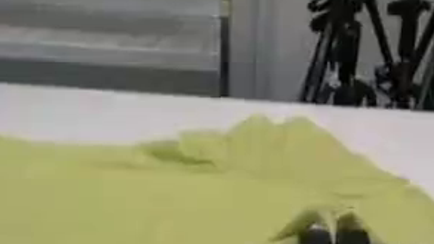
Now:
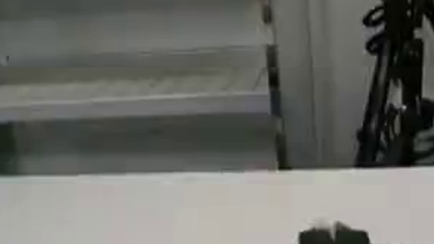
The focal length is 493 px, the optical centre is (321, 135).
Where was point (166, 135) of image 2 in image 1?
hidden
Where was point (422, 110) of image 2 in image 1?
[355, 88]
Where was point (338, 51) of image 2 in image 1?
[281, 33]
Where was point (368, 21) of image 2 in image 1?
[313, 5]
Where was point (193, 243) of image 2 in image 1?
[162, 139]
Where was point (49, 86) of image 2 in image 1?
out of view
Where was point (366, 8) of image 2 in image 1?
out of view
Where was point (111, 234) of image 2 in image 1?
[87, 128]
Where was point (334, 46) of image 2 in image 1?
[277, 28]
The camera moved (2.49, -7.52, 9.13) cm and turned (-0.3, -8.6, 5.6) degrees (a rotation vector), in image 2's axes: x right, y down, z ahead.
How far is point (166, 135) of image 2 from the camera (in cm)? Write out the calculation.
Same point in image 1: hidden, so can't triangulate
Depth ≈ 136.4 cm
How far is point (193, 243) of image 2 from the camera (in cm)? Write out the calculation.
Same point in image 1: (162, 139)
Lens distortion: small
Without the rotation = (162, 139) rotated by (0.3, 8.6, -5.6) degrees = (241, 148)
Shift in y = 148 - 243 = -95 px
Pixels from centre = 148 - 135 = 13 px
Depth = (focal length · move down - pixels from centre · move ahead) / shift = (493 · (-7.52) - 13 · 9.13) / (-95) = (-3707.36 - 118.69) / (-95) = -3826.05 / (-95) = 40.3 cm
